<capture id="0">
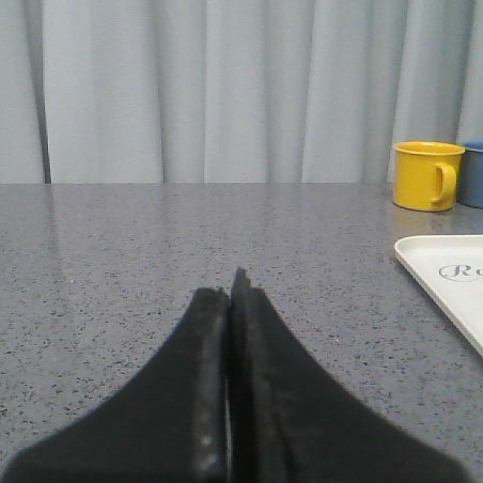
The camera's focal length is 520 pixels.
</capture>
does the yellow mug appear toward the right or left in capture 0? Right
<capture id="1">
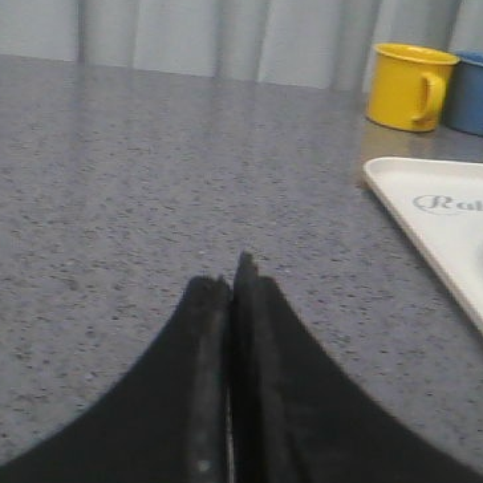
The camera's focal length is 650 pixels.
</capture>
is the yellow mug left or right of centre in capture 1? Right
